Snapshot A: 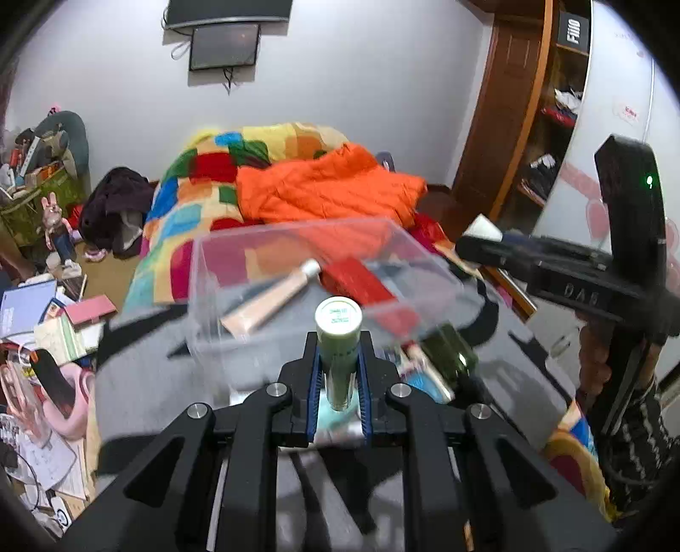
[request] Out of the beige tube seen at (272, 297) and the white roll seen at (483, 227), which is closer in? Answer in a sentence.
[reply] In this photo, of the beige tube seen at (272, 297) and the white roll seen at (483, 227), the one closer to the camera is the white roll.
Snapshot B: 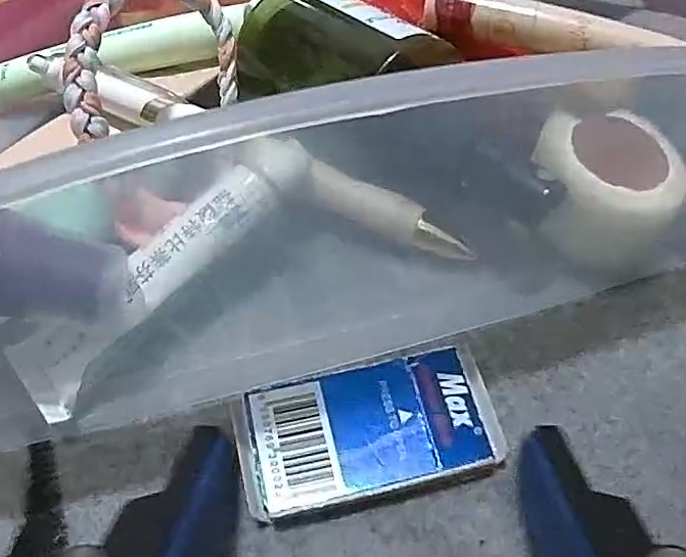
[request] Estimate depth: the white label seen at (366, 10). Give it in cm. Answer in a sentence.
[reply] The camera sees the white label seen at (366, 10) at a depth of 15 cm.
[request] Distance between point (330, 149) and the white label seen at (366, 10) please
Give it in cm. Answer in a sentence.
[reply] The white label seen at (366, 10) lies at a distance from point (330, 149) of about 8 cm.
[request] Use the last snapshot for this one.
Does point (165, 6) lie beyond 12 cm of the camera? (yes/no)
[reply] yes
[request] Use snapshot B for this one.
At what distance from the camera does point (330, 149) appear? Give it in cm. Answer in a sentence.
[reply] The depth of point (330, 149) is 8 cm.
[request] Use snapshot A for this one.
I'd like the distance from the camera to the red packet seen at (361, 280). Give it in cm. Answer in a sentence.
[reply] Seen from the camera, the red packet seen at (361, 280) lies at a depth of 32 cm.
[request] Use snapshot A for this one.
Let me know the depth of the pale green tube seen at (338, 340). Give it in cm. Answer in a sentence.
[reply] The camera is separated from the pale green tube seen at (338, 340) by 9 cm.
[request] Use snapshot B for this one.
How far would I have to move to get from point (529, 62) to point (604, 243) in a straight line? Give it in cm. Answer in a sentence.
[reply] A straight line from point (529, 62) to point (604, 243) would be 6 cm long.
